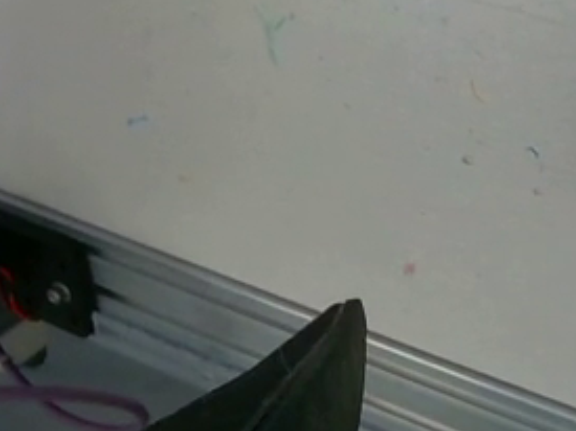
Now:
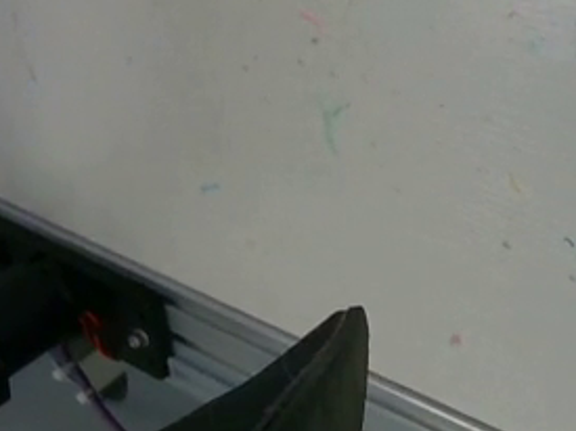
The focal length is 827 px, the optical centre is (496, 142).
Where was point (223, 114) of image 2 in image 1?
[151, 34]
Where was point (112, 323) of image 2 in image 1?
[28, 280]
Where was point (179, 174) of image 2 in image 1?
[102, 107]
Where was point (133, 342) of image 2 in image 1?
[52, 297]
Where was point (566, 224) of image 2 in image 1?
[531, 133]
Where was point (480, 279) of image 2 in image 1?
[437, 200]
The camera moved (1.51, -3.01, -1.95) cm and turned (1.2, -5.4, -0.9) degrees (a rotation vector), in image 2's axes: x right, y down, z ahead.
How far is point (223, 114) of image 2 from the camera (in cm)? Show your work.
Match in image 1: (151, 34)
Lens distortion: small
Without the rotation = (151, 34) rotated by (-1.2, 5.4, 0.9) degrees = (242, 50)
Disparity in y = 50 - 114 = -64 px
Pixels from centre = 50 - 142 = -92 px
Depth = (focal length × move down - pixels from centre × move ahead) / disparity = (827 × (-3.01) - (-92) × (-1.95)) / (-64) = (-2489.27 - 179.4) / (-64) = -2668.67 / (-64) = 41.7 cm
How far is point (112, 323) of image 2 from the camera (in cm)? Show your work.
Match in image 1: (28, 280)
Lens distortion: too large to triangulate
Depth by eye ≈ 54.5 cm
